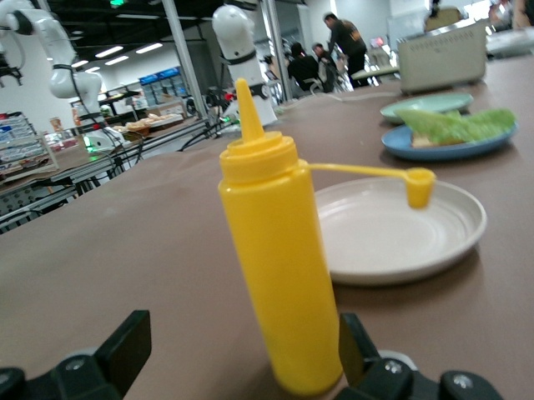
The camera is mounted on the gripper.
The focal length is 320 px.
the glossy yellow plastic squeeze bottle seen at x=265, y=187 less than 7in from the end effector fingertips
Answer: yes
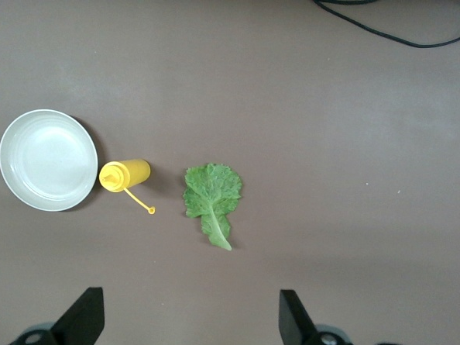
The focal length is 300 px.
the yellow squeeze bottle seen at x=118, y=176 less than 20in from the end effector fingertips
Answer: yes
